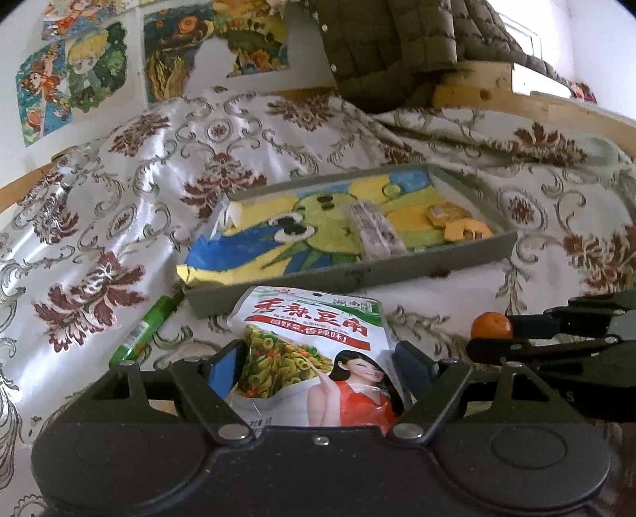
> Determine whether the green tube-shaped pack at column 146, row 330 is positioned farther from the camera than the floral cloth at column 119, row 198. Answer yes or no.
no
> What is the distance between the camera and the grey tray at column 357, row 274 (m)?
0.269 m
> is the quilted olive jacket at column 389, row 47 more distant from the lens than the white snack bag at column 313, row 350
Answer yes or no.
yes
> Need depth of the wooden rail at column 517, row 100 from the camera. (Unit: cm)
42.0 cm
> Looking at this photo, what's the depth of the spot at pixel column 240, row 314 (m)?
0.157 m
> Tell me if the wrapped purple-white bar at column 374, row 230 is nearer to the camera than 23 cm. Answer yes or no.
no
